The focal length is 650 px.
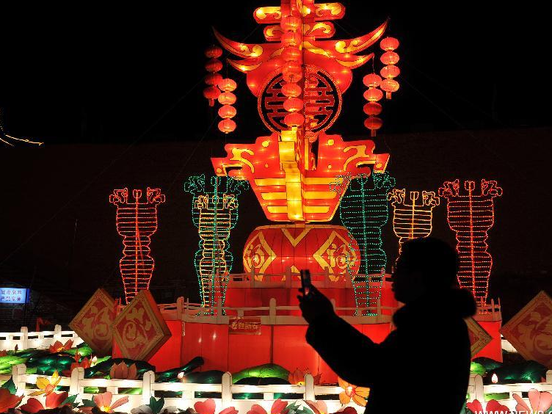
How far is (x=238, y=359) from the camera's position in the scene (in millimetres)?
8859

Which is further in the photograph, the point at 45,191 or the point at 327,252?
the point at 45,191

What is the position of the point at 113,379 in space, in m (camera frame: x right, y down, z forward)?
(-1.87, 1.99, 7.47)

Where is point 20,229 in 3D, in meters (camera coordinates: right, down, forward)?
(-8.74, 0.76, 22.12)

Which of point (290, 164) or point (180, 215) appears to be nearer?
point (290, 164)

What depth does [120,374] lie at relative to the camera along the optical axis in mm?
7961

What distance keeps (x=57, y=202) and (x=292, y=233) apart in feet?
45.9

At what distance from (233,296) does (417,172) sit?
1146 centimetres

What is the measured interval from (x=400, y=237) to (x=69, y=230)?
13608 mm

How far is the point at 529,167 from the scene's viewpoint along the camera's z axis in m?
19.2

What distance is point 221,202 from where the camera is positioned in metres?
11.4

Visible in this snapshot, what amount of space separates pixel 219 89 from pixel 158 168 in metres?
11.0

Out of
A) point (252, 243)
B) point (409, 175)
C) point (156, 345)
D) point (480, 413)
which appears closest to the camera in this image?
point (480, 413)

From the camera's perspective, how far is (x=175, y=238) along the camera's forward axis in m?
21.2

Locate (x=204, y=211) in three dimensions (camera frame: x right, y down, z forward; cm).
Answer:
(-123, 7, 1117)

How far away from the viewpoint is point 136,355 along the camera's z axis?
9.01 metres

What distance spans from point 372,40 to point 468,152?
9973mm

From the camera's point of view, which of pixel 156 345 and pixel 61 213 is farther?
pixel 61 213

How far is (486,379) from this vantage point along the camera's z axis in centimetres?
890

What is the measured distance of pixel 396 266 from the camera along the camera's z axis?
264cm

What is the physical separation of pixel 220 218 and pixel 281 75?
8.40ft

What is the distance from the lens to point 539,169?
1907 cm

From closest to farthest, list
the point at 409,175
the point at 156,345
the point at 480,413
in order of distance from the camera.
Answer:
the point at 480,413
the point at 156,345
the point at 409,175
